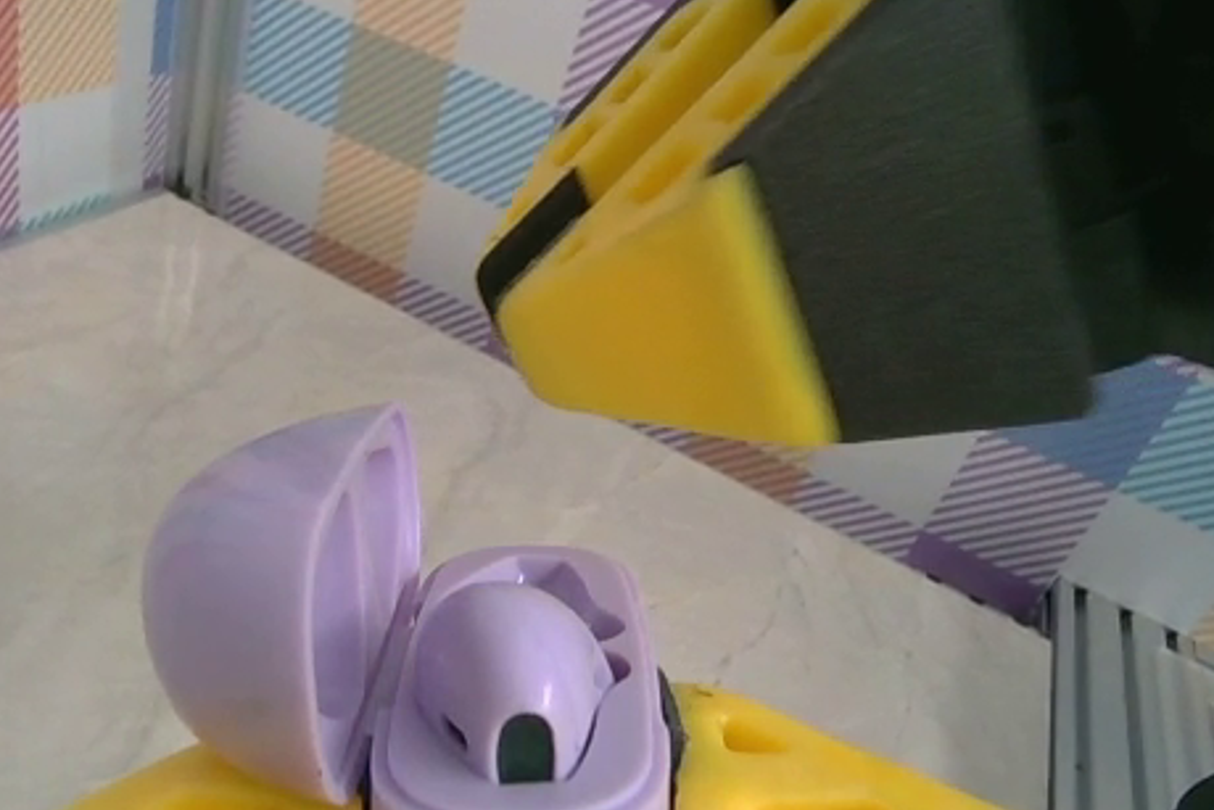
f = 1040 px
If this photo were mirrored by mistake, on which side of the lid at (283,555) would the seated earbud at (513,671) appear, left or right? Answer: left
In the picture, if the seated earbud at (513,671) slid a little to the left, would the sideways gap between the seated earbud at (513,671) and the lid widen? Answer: no
